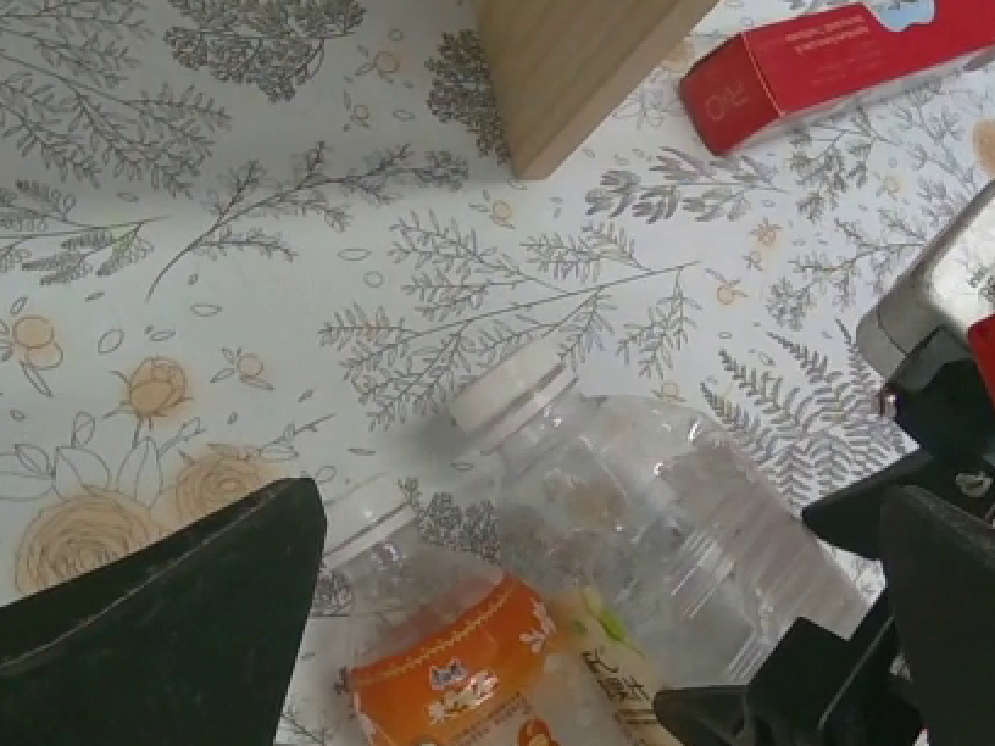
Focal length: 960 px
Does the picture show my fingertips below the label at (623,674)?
No.

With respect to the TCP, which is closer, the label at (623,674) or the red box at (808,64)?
I'd say the label.

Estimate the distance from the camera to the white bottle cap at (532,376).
Close to 12.5 inches.

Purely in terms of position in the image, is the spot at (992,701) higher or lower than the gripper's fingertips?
In the image, the spot at (992,701) appears lower than the gripper's fingertips.

